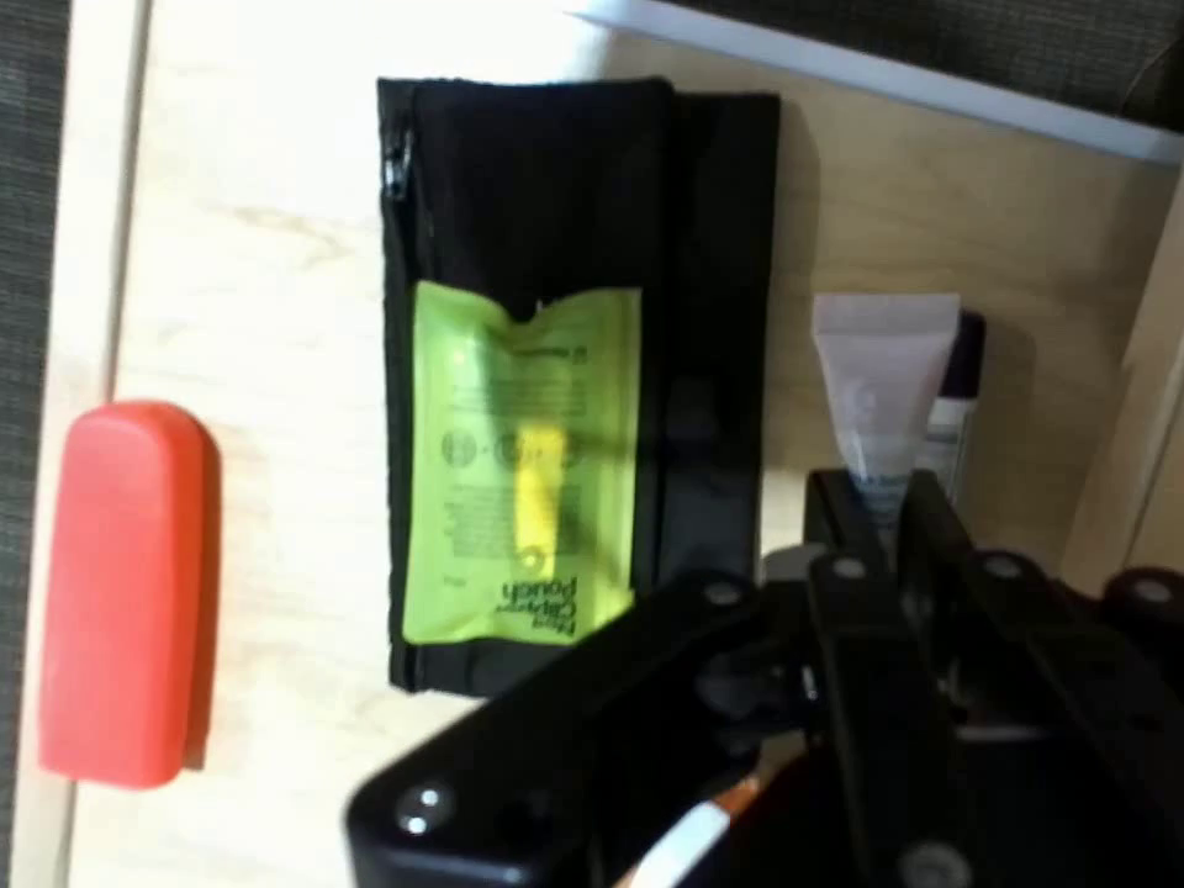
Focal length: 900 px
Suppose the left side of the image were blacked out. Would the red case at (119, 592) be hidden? yes
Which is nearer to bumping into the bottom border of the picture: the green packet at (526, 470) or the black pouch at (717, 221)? the green packet
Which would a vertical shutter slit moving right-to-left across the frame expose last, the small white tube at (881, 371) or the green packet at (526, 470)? the green packet
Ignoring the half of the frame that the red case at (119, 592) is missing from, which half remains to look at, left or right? left
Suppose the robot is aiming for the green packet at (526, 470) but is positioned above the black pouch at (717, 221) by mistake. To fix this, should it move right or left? left
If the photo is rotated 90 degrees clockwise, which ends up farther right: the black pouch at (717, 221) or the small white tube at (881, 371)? the black pouch
